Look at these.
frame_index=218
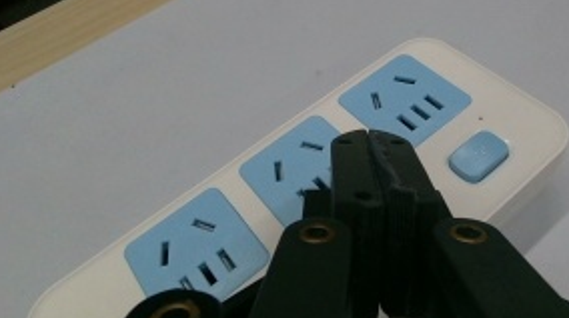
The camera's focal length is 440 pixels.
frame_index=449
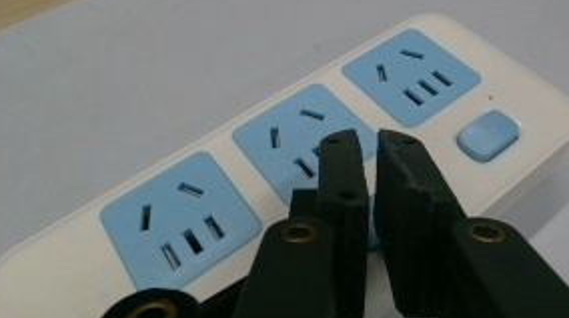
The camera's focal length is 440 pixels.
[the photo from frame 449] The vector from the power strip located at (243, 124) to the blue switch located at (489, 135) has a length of 2.9 inches.
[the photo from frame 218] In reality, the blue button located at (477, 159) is 0.5 inches wide.
